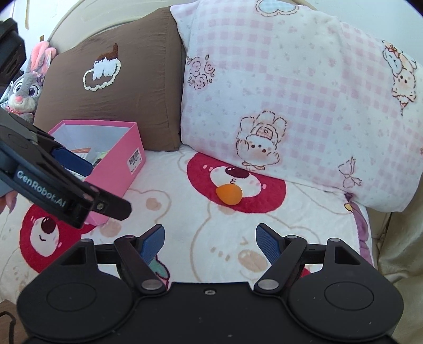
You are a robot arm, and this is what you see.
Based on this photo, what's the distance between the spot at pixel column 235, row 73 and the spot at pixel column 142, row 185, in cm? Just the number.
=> 30.2
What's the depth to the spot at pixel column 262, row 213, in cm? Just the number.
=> 35.9
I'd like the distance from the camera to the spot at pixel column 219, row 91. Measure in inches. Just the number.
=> 14.3
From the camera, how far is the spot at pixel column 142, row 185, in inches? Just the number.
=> 16.2
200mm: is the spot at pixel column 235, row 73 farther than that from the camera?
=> yes
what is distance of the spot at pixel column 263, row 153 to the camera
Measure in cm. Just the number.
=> 40.4
